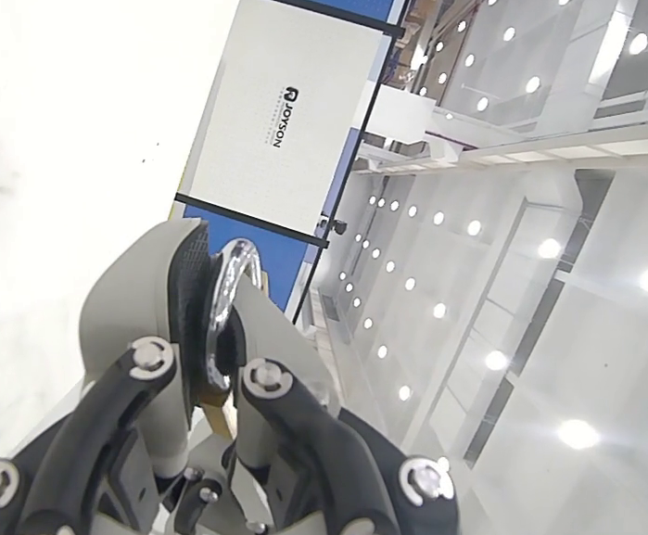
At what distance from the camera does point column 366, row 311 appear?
The depth is 1186 centimetres.
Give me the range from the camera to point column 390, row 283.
Roughly 1174 centimetres.
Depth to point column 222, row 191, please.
Maybe 312 centimetres.
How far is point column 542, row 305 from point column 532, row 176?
Close to 262 centimetres.
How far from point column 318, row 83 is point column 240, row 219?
Roughly 104 centimetres in a straight line.
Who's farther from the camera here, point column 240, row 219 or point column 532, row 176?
Point column 532, row 176.
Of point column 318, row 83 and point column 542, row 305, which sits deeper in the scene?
Point column 542, row 305, by depth.
